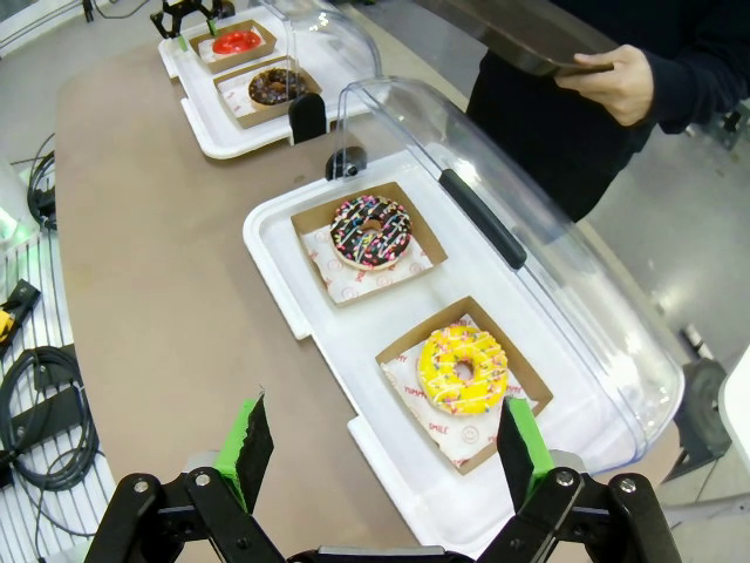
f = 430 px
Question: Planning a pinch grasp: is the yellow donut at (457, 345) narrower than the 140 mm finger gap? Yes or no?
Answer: yes

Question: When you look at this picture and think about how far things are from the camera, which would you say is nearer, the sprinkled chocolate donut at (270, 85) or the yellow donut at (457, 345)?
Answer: yellow donut

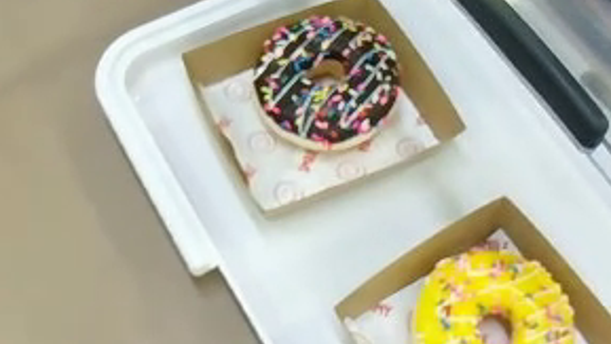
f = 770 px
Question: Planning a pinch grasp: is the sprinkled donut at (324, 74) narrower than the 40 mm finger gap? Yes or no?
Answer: no

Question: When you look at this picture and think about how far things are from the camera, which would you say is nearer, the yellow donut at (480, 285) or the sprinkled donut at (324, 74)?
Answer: yellow donut

